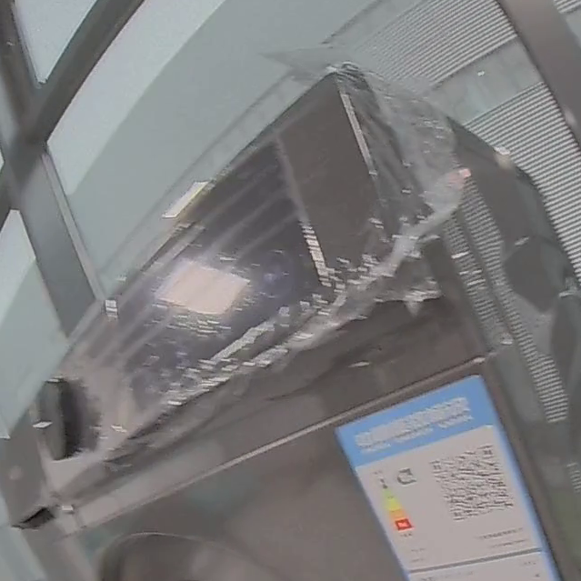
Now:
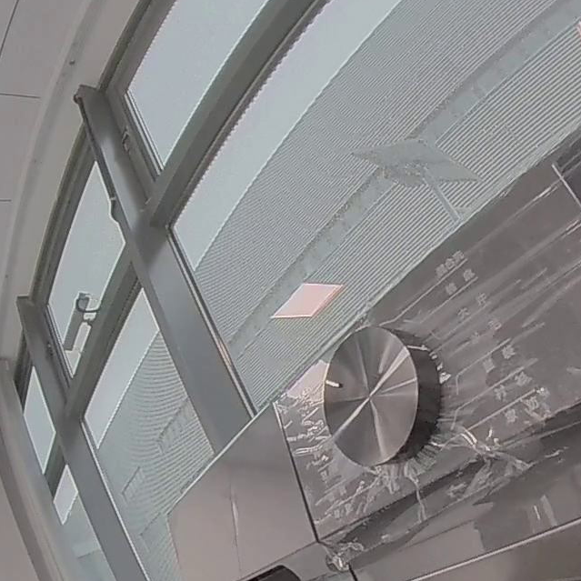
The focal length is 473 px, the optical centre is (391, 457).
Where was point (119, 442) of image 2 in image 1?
[1, 358]
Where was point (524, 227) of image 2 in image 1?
[101, 336]
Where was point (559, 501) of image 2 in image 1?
[135, 491]
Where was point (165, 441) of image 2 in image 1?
[39, 357]
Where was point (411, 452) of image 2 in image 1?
[75, 451]
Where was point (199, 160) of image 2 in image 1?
[79, 74]
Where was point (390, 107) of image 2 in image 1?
[249, 52]
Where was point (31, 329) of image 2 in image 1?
out of view
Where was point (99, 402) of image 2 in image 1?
out of view
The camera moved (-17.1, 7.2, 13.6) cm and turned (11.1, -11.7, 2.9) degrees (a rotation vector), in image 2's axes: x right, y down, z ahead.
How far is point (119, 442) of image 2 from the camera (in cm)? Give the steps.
Match in image 1: (1, 358)
Lens distortion: too large to triangulate
Depth: about 219.8 cm
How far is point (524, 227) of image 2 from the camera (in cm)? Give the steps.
Match in image 1: (101, 336)
Lens distortion: too large to triangulate
Depth: about 15.9 cm
